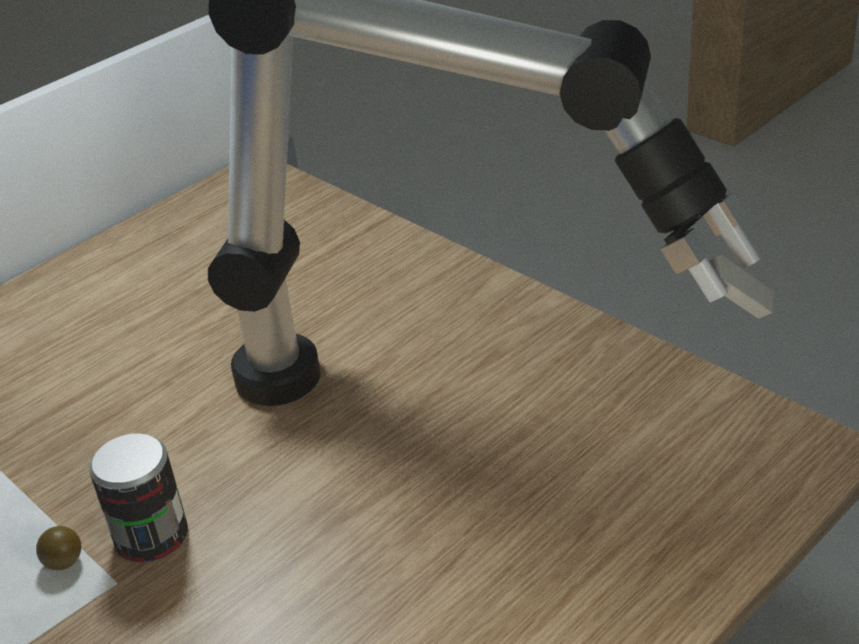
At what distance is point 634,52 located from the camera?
3.732ft

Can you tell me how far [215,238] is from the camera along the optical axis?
1.66 meters

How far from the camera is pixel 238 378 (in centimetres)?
137.2

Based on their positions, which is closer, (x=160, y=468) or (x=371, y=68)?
(x=160, y=468)

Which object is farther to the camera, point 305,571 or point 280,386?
point 280,386

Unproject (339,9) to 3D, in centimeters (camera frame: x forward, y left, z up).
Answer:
(110.1, 8.1, 27.9)

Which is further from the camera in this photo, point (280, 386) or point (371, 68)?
point (371, 68)

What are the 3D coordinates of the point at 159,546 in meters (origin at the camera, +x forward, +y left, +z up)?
(1.193, 0.261, -0.217)

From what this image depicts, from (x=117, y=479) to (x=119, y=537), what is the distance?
0.08 meters

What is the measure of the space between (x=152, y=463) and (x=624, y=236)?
184.6cm

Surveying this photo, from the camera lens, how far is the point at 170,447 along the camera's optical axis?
52.63 inches

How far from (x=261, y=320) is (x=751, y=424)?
0.53m

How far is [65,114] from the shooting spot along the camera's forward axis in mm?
1600

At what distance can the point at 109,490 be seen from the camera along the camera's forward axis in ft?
3.75

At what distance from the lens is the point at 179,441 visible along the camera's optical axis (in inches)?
52.89

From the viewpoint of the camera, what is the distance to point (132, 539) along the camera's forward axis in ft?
3.87

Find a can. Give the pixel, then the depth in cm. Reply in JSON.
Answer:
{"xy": [139, 497], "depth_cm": 115.0}

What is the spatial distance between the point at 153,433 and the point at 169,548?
189 mm
